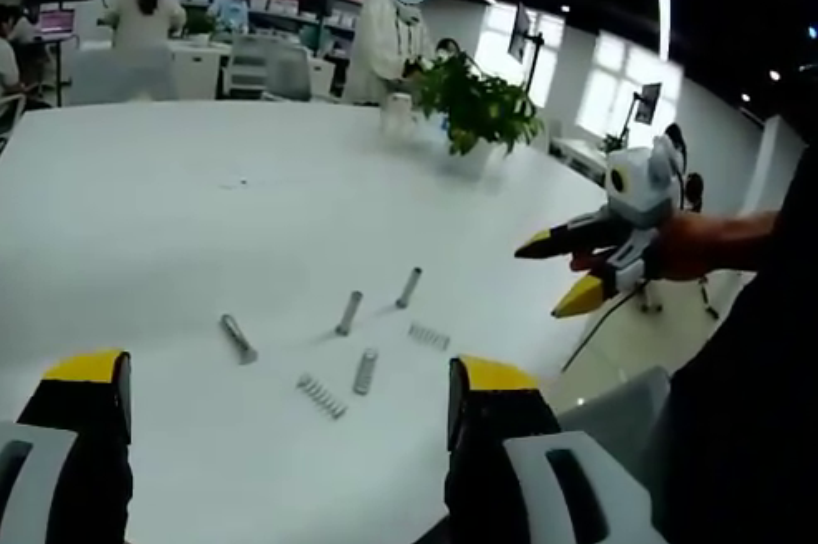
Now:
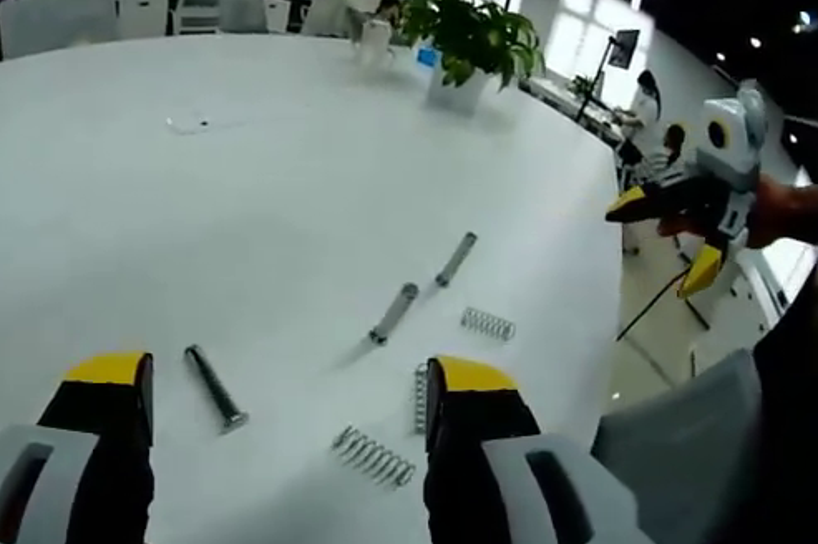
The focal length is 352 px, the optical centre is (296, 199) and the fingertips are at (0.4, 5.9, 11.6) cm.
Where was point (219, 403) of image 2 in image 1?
[240, 344]
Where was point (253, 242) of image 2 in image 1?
[269, 266]
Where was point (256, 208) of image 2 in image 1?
[276, 244]
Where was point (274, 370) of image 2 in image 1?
[271, 338]
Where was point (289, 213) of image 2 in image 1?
[299, 249]
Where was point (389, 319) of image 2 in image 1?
[346, 319]
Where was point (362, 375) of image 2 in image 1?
[326, 351]
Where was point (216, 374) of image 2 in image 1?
[237, 333]
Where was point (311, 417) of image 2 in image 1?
[287, 368]
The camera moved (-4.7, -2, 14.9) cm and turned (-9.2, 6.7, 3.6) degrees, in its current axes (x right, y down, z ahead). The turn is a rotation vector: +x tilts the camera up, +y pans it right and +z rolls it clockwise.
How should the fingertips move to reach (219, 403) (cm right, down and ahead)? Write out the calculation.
Match in image 1: (240, 344)
Lens distortion: too large to triangulate
Estimated depth ≈ 17.7 cm
Right of the camera ≈ -4.5 cm
Down from the camera ≈ 11.9 cm
From the fingertips = (right, down, depth) − fingertips = (-4.5, 11.9, 17.7) − (0.4, 5.9, 11.6) = (-4.9, 6.0, 6.1) cm
Would closing now pinch that exact spot? no
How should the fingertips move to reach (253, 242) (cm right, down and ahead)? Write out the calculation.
Match in image 1: (269, 266)
Lens distortion: small
Without the rotation = (269, 266) rotated by (9.2, -6.7, -3.6) degrees = (230, 212)
Shift in y = 212 − 242 = -30 px
Pixels from centre = 212 − 199 = 13 px
Depth = (focal length × move down − pixels from centre × move ahead) ÷ shift = (352 × (-2) − 13 × 14.9) ÷ (-30) = (-704 − 193.7) ÷ (-30) = -897.7 ÷ (-30) = 29.9 cm
Right of the camera = (x − centre x) × depth ÷ focal length = (253 − 296) × 29.9 ÷ 352 = -3.7 cm
Down from the camera = (y − centre y) × depth ÷ focal length = (242 − 199) × 29.9 ÷ 352 = 3.7 cm
From the fingertips = (right, down, depth) − fingertips = (-3.7, 3.7, 29.9) − (0.4, 5.9, 11.6) = (-4.1, -2.2, 18.3) cm
Would closing now pinch that exact spot? no
